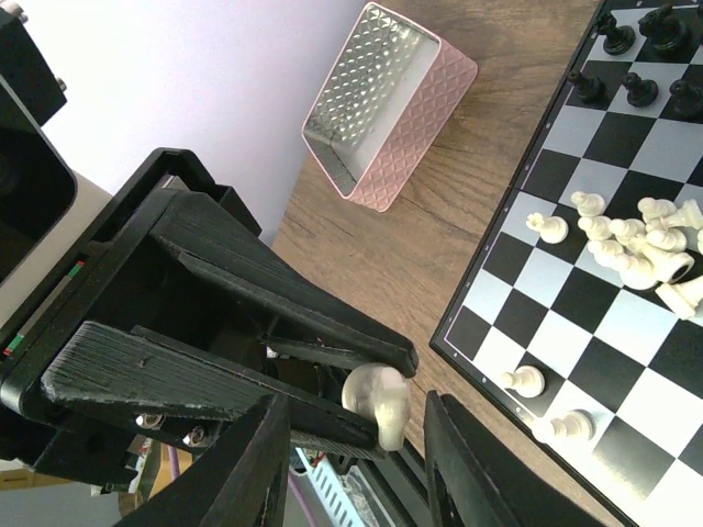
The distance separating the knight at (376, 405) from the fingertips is 0.01 m.
